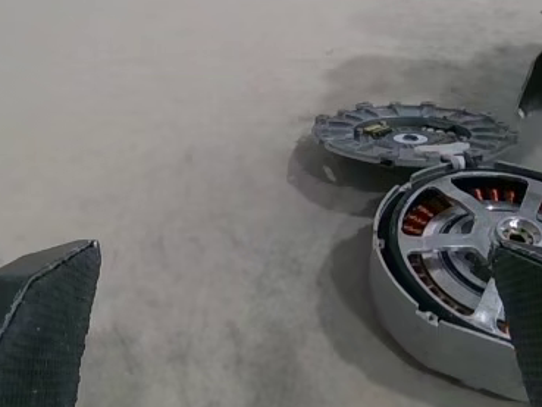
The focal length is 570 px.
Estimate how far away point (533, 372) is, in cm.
8.9
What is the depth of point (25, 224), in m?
0.249
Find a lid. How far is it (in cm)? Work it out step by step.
Position in the image: (420, 135)
Edge pixels: (313, 135), (516, 135)
Apparent span = 516 − 313 = 203 px
True span ≈ 8.9 cm
Distance = focal length × true span ÷ apparent span = 570 × 8.9 ÷ 203 = 25.0 cm
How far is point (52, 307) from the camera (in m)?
0.082
